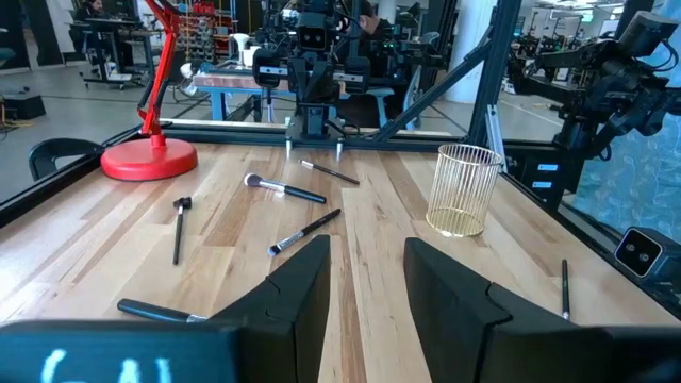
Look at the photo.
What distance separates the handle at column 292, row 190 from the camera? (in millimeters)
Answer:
527
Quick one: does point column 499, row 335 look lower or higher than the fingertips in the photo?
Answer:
lower
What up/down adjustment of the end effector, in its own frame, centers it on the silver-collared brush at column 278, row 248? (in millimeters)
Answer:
down by 137
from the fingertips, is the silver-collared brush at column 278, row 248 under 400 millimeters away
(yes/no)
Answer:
yes
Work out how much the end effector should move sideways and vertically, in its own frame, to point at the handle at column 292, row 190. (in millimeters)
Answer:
left by 89, down by 119
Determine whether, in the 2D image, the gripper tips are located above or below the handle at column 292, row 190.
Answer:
below
